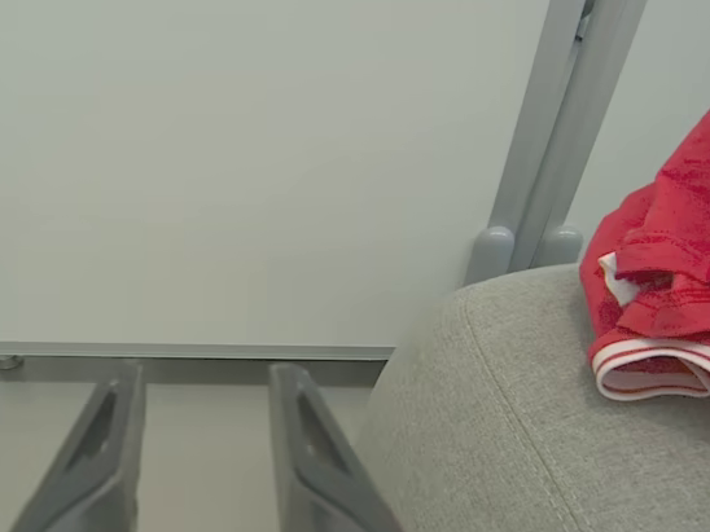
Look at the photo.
Where along the depth axis is point (599,361), counting from the camera in centimeters?
It's about 31.4 cm away.
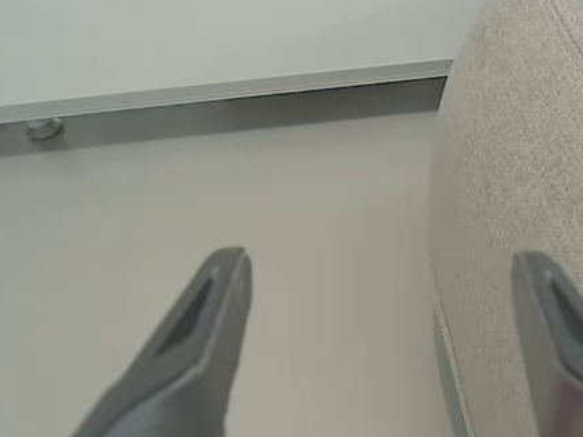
Where along the depth axis is point (60,189), counting from the camera in centimeters?
It's about 70.9 cm away.
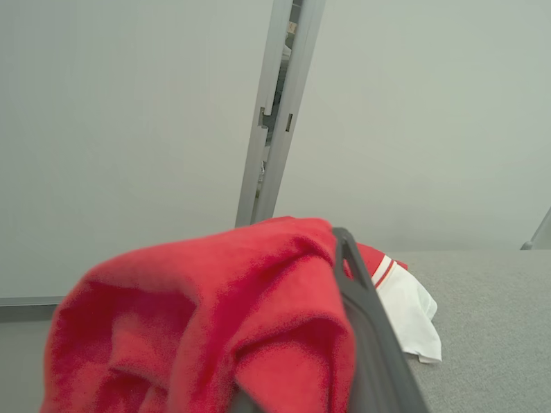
Where along the depth axis is point (73,192), counting from the camera in centimeters?
It's about 62.0 cm away.
